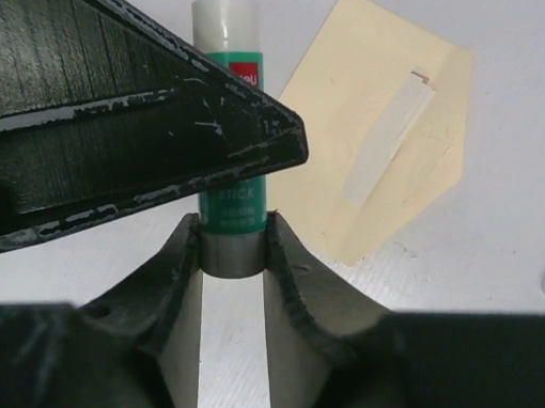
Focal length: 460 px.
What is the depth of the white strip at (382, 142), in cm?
41.2
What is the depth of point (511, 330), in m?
0.032
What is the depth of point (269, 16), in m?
0.432
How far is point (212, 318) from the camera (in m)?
0.399
